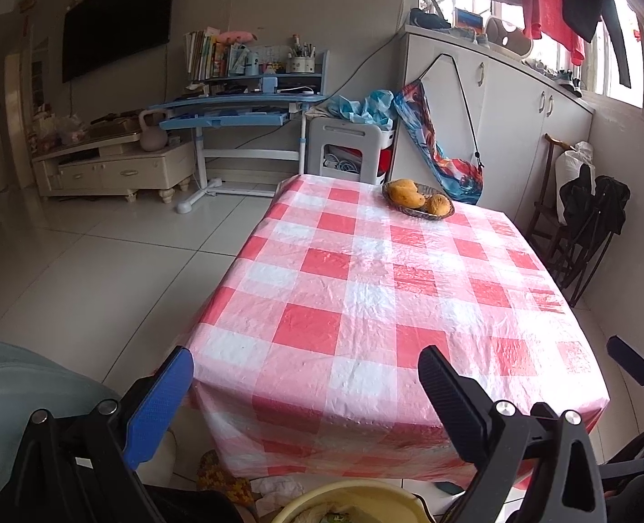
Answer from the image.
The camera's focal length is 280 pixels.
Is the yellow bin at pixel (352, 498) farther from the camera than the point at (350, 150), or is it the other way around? the point at (350, 150)
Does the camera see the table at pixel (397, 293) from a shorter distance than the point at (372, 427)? no
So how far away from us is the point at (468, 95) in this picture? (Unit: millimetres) 1023 millimetres
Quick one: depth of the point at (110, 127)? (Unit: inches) 47.9 inches
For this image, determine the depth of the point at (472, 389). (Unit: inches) 2.9 inches
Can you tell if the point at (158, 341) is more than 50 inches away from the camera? no
